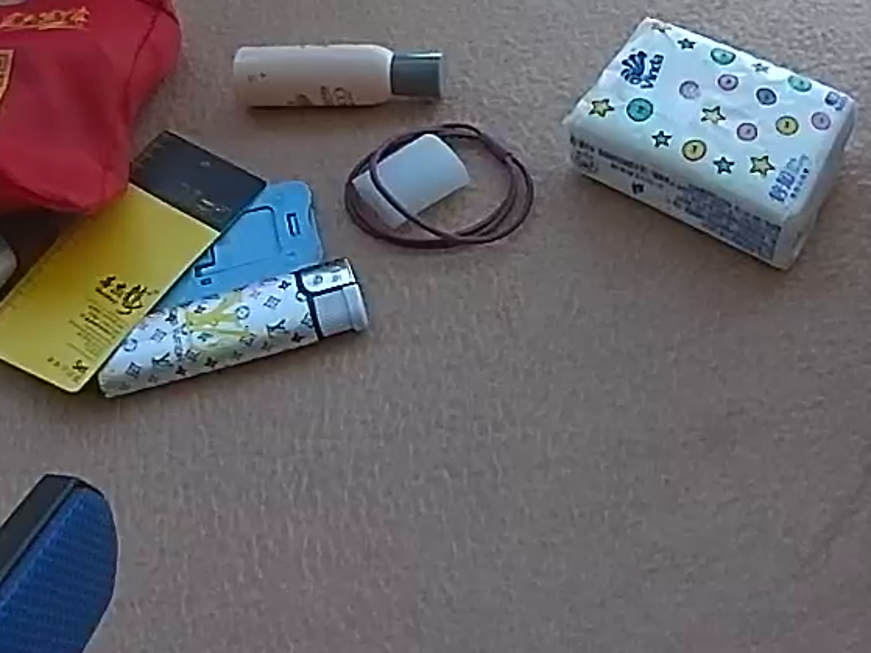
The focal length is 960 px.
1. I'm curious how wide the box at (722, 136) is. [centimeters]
Approximately 7.5 centimeters.
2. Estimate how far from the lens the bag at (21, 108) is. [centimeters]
The depth is 27.1 centimeters.
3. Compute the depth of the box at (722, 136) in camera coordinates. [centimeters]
27.2 centimeters, roughly.
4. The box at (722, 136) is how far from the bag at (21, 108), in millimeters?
About 214 millimeters apart.
